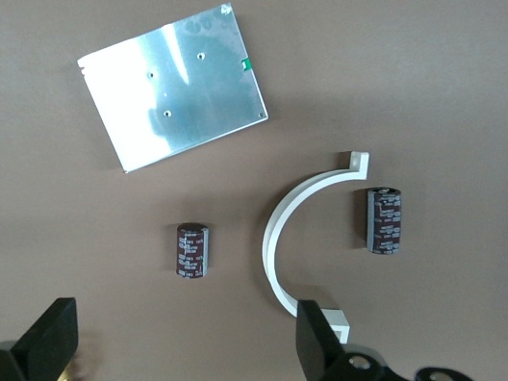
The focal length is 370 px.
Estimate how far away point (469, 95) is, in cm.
36.5
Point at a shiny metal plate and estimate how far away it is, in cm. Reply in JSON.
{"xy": [173, 88], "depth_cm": 30.4}
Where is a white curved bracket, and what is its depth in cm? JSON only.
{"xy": [301, 191], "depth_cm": 35.0}
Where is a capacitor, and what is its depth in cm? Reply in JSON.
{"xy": [383, 199], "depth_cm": 35.1}
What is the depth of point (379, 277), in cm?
39.8
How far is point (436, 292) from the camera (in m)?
0.41
